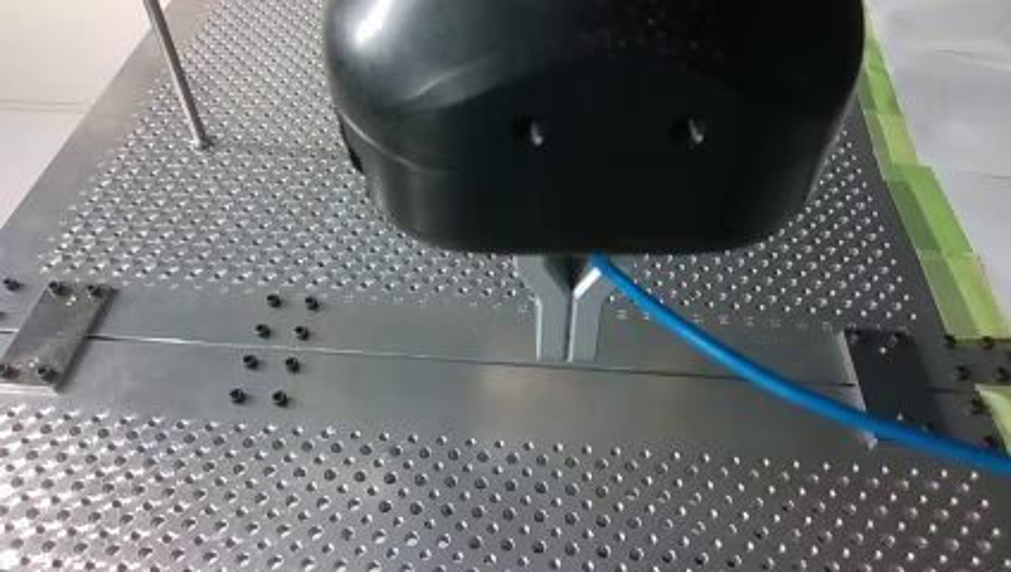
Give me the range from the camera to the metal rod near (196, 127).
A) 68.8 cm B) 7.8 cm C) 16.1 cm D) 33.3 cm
A
